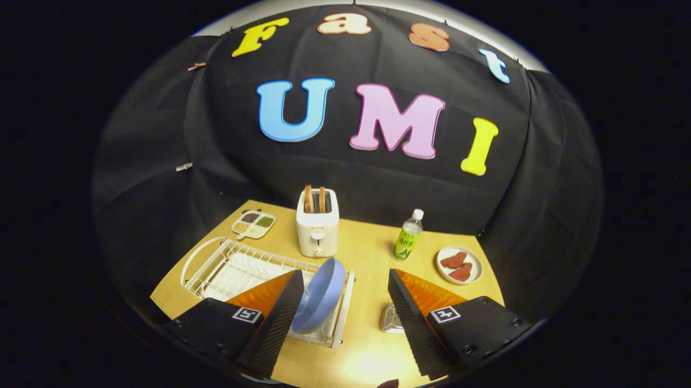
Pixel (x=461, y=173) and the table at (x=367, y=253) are 57 cm apart.
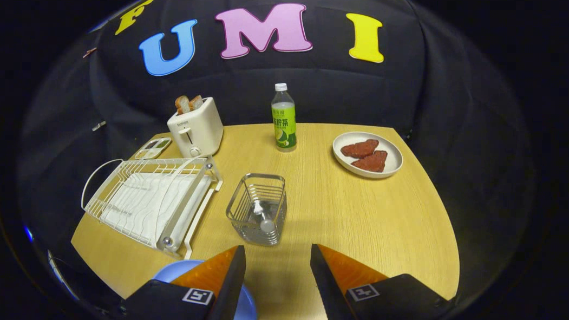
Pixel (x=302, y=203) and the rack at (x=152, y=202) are 37 cm apart.
